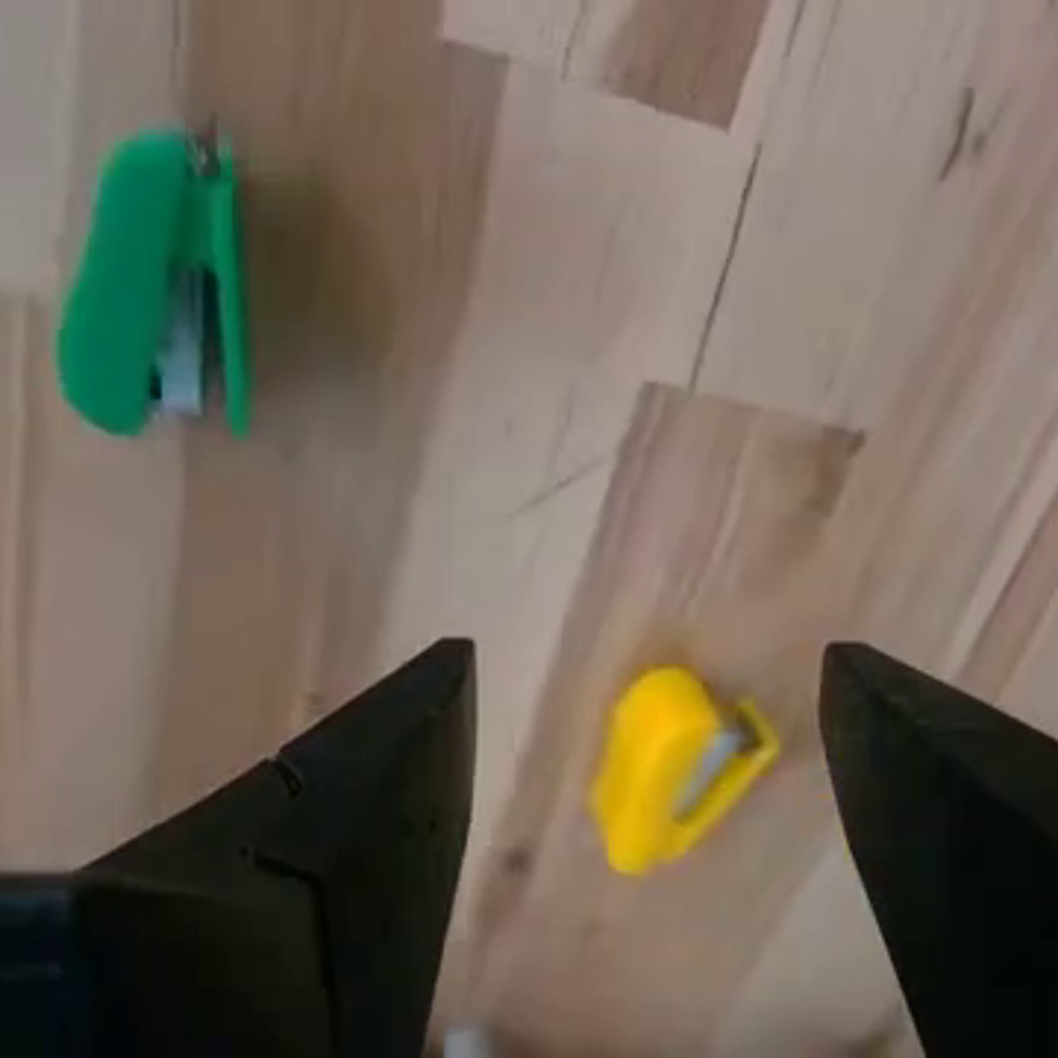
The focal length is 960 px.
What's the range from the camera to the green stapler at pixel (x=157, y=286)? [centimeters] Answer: It's roughly 12.0 cm from the lens.
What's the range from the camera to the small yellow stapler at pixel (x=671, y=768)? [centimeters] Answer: It's roughly 17.6 cm from the lens.
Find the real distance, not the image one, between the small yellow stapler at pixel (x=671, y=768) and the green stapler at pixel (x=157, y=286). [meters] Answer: I'd say 0.117 m.
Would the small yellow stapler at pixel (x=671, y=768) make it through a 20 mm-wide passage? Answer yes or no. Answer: No
